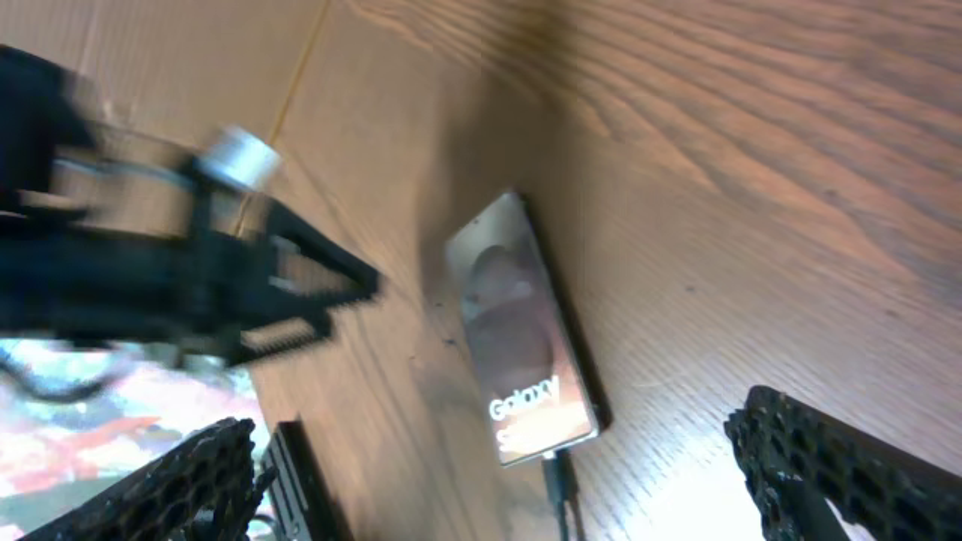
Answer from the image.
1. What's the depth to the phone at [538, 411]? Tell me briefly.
Around 278 millimetres.
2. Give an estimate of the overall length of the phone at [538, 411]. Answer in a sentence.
It comes to about 157 millimetres.
